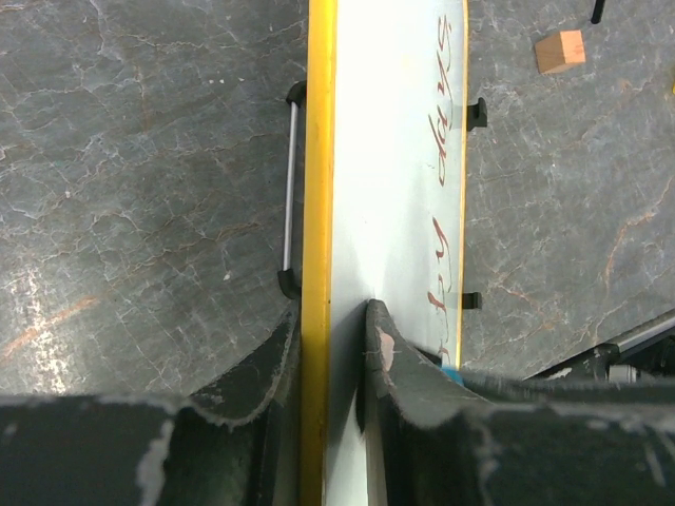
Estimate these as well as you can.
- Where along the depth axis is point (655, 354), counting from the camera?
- Roughly 49.9 centimeters.
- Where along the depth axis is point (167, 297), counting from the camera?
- Roughly 29.0 centimeters.
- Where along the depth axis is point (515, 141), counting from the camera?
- Roughly 42.5 centimeters.
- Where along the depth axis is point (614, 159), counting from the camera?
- Roughly 49.0 centimeters.
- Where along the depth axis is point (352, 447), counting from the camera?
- Roughly 12.6 centimeters.
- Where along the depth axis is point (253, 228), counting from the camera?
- Roughly 31.5 centimeters.
